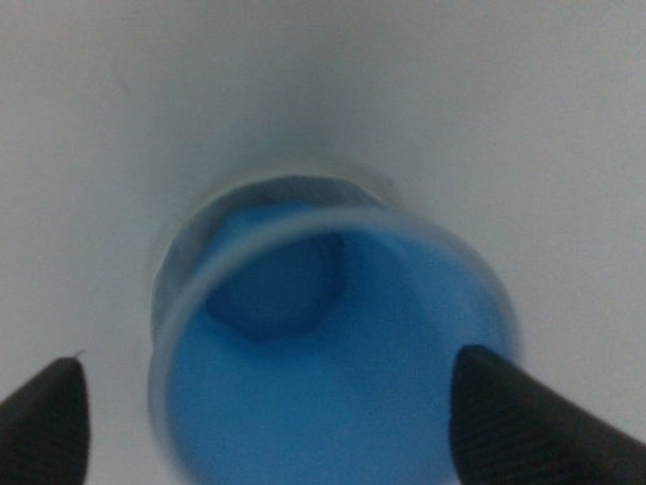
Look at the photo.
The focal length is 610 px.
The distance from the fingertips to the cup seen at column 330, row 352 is 81 millimetres.
